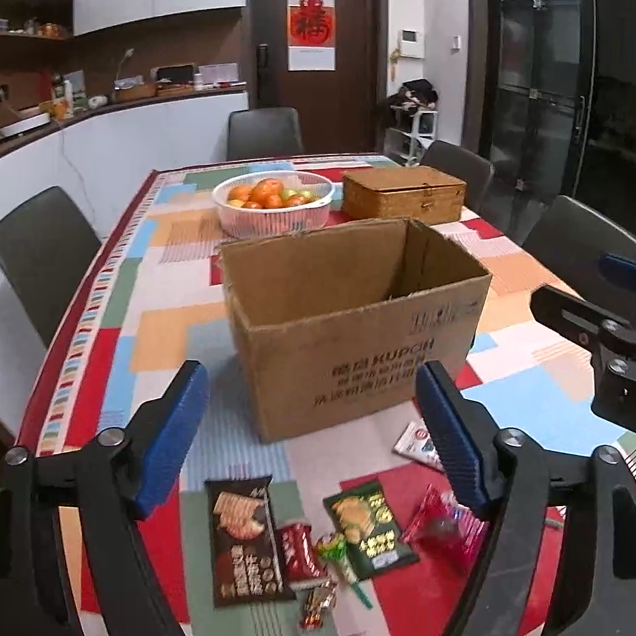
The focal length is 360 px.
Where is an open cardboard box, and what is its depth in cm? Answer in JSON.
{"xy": [351, 319], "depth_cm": 27.3}
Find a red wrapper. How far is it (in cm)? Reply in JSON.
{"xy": [442, 527], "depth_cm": 22.5}
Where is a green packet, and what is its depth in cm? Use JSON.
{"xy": [370, 530], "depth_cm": 24.2}
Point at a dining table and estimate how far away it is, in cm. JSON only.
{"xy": [175, 297], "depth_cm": 54.2}
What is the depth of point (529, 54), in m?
1.342
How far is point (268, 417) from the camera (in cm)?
30.4
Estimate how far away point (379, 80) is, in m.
2.263
